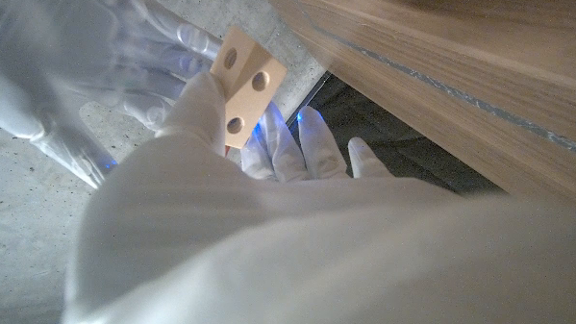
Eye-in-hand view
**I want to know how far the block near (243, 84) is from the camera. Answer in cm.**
11.4 cm

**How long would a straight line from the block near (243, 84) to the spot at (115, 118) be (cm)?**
68.0 cm

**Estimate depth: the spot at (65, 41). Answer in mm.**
149 mm

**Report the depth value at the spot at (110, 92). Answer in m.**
0.168 m

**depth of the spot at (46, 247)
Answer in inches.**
27.7 in

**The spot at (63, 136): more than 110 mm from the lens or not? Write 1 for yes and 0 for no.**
1

